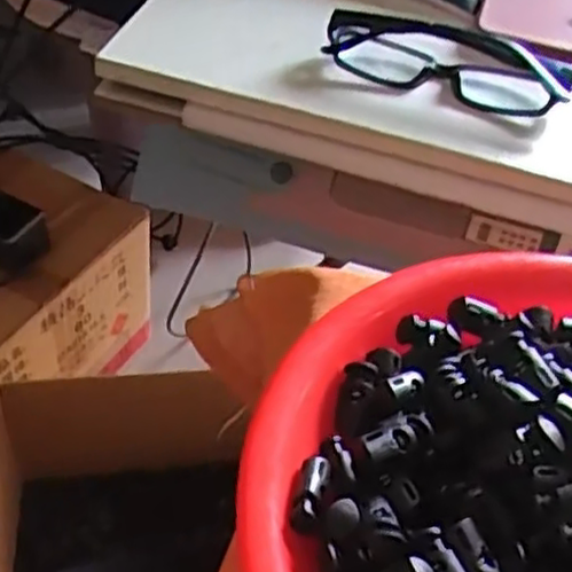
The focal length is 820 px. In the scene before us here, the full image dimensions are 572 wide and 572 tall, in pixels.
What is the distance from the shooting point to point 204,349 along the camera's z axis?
440mm

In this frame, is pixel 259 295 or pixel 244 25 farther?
pixel 244 25

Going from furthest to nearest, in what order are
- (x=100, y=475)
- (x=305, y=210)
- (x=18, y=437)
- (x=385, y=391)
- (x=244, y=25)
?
(x=100, y=475) → (x=18, y=437) → (x=305, y=210) → (x=244, y=25) → (x=385, y=391)

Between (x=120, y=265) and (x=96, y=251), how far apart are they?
45mm

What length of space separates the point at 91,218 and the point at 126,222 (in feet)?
0.143

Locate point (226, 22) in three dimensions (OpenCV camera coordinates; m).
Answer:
(-0.039, -0.169, 0.534)

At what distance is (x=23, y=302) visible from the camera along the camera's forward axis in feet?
2.410

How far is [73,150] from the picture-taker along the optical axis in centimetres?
99.5

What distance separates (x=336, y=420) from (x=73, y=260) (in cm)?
52.0

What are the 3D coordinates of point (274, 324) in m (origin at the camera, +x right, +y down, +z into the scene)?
(-0.006, 0.019, 0.402)

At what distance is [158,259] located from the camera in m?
1.099

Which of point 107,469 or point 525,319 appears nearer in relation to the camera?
point 525,319

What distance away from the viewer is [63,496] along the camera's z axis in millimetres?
810

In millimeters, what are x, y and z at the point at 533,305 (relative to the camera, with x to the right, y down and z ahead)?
(106, 9, 362)

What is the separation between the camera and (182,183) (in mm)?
561

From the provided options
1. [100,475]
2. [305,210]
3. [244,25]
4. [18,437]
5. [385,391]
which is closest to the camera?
[385,391]

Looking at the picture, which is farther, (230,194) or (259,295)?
(230,194)

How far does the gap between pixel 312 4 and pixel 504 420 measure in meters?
0.326

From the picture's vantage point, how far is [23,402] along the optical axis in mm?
716

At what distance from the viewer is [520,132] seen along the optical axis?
458mm

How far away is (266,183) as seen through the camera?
0.566m

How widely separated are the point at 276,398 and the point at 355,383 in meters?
0.037

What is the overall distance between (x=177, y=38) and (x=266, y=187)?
0.373 feet
